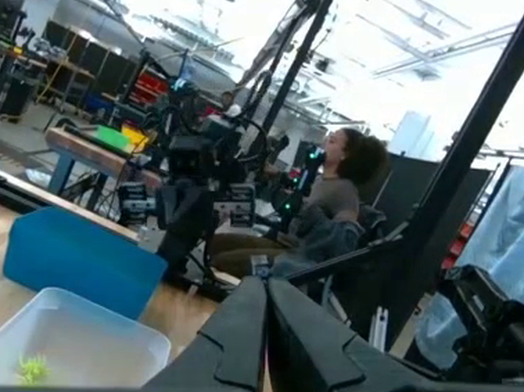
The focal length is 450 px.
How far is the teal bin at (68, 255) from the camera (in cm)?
51.7
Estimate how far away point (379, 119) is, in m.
4.823
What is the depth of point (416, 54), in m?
4.550
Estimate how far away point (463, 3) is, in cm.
379.6
